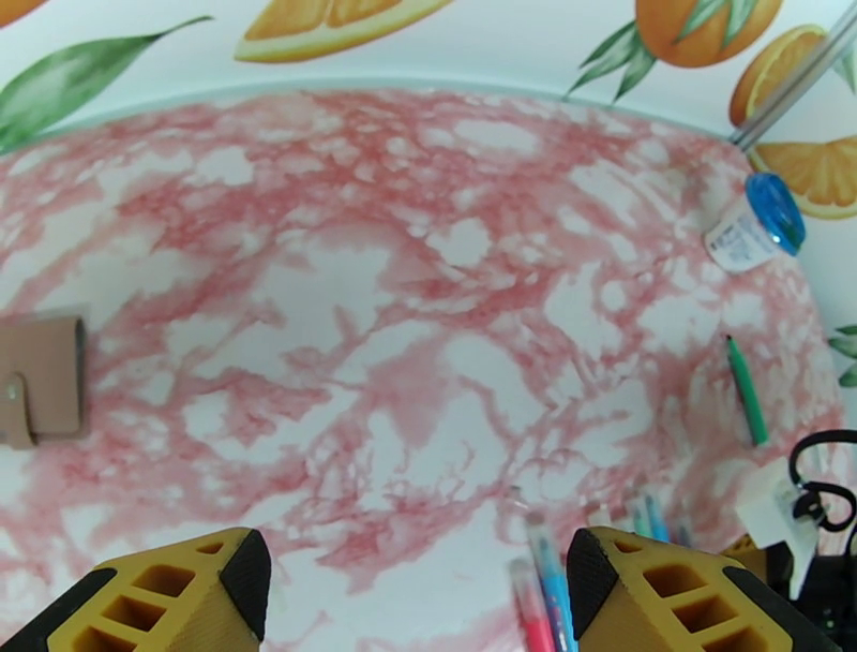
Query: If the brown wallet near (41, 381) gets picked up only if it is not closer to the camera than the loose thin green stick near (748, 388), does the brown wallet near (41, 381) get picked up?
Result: No.
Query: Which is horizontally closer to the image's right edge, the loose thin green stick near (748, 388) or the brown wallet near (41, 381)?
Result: The loose thin green stick.
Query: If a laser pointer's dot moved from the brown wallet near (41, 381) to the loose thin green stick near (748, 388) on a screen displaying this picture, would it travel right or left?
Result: Right.
